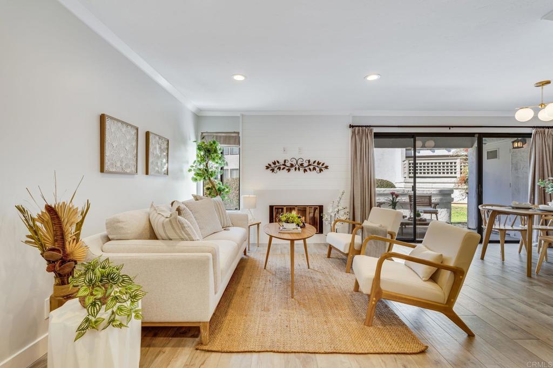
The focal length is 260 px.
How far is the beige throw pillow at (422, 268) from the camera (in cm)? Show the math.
Edge pixels: (441, 253), (420, 278)
Physical size ≈ 26.2 cm
Size in the image = sqrt((441 - 420)^2 + (278 - 253)^2) = 33 px
Distance from the camera = focal length * physical size / size in the image = 260 * 26.2 / 33 = 206.4 cm
